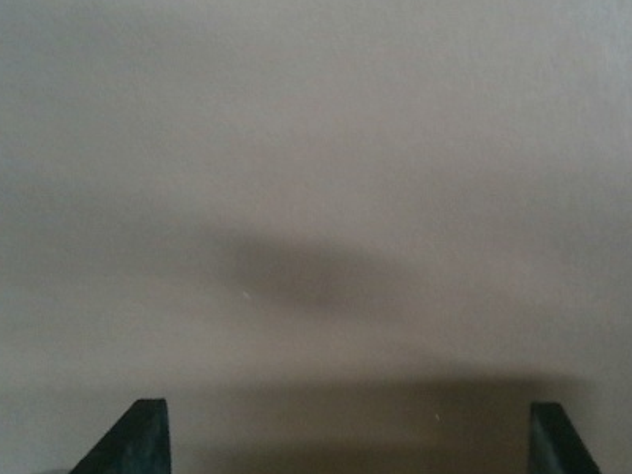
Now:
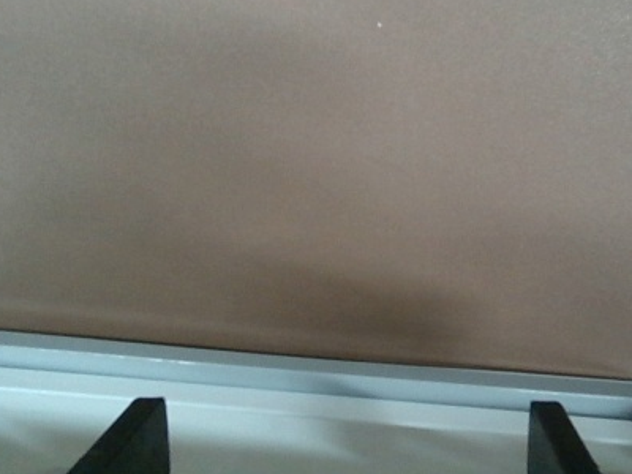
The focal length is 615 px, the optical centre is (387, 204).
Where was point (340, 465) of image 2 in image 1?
out of view
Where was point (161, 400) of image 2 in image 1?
on the gripper
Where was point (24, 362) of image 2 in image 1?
out of view
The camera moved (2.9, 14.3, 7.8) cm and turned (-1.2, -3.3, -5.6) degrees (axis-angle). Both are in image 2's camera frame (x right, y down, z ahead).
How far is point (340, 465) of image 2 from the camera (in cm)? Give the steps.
Same point in image 1: out of view, so can't triangulate
Depth by eye ≈ 20.1 cm
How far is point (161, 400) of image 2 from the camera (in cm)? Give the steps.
Same point in image 1: it moves with the camera, so can't triangulate
Depth by eye ≈ 14.8 cm
